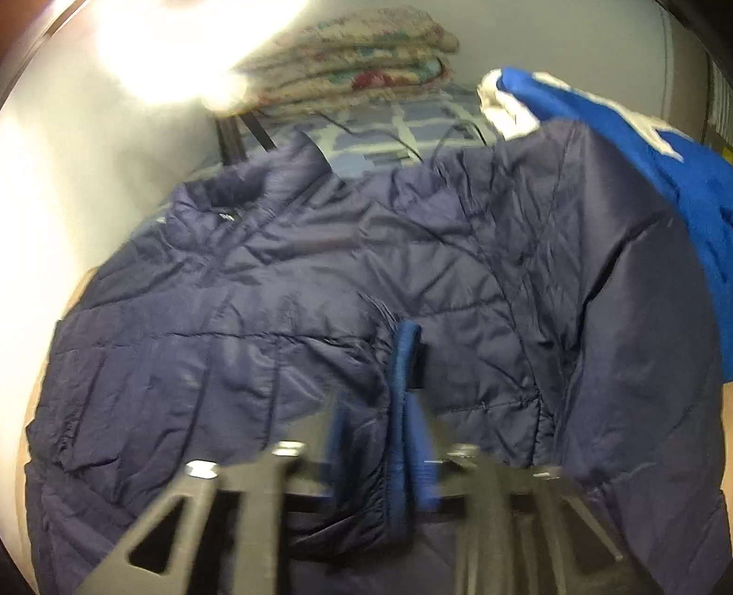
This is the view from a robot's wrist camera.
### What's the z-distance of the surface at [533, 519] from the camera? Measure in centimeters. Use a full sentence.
Along the camera's viewing axis, the surface at [533, 519] is 4.3 centimeters out.

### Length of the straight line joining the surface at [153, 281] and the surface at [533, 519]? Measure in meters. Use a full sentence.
The vector from the surface at [153, 281] to the surface at [533, 519] has a length of 0.329 meters.

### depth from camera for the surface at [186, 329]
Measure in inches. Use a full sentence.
From where the picture was taken, the surface at [186, 329] is about 7.2 inches away.

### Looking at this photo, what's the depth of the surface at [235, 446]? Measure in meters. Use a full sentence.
The surface at [235, 446] appears at a camera distance of 0.121 meters.

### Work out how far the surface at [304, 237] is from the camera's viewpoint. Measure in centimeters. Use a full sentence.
Measured from the camera, the surface at [304, 237] is 20.9 centimeters away.

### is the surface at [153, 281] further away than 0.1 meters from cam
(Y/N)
Y

